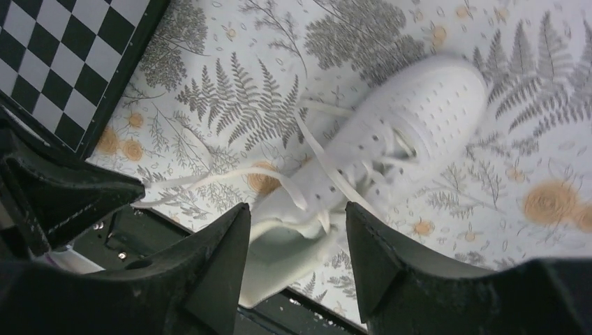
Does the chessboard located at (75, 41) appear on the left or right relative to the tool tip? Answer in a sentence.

From the hand's current position, the chessboard located at (75, 41) is to the left.

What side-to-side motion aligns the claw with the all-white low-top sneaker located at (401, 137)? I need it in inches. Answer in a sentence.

In the left-right direction, the all-white low-top sneaker located at (401, 137) is displaced from the claw by 3.2 inches to the right.

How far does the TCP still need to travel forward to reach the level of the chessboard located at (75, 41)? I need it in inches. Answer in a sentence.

The chessboard located at (75, 41) lies ahead of the gripper tips, along the gripper axis, by 9.5 inches.

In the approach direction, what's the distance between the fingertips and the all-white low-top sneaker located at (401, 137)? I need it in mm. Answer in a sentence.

The remaining forward travel before the fingers are even with the all-white low-top sneaker located at (401, 137) is 92 millimetres.

